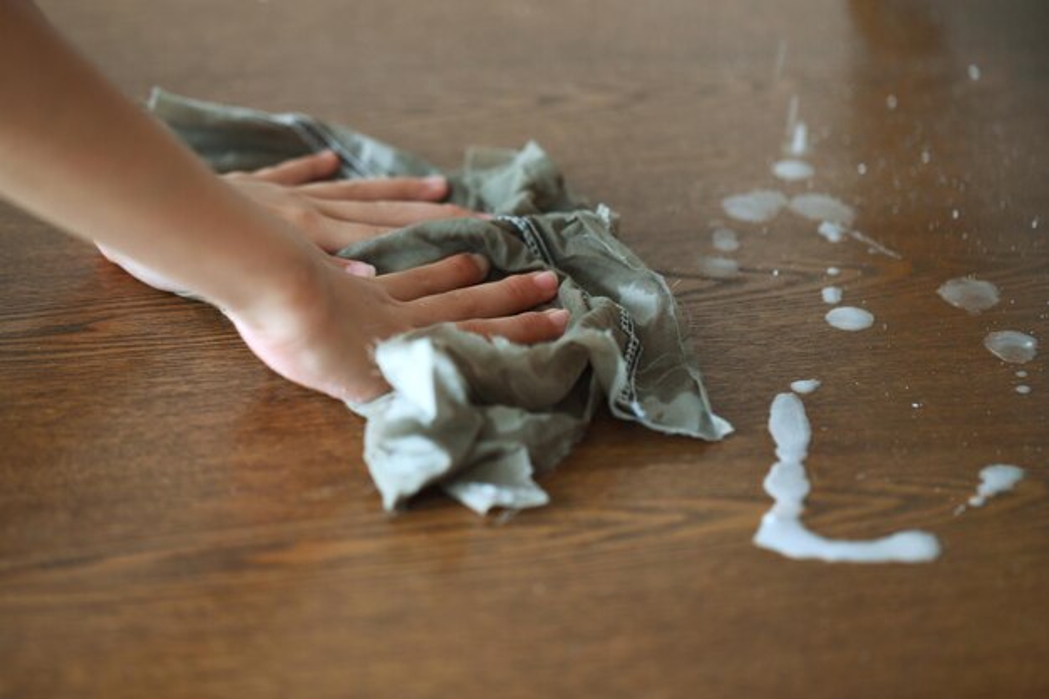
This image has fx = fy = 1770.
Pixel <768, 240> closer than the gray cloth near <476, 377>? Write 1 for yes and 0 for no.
0
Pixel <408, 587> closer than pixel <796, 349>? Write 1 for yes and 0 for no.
1
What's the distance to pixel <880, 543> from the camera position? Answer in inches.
33.6
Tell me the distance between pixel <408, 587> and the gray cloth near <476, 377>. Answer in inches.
4.5
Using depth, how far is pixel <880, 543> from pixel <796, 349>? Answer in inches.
5.7
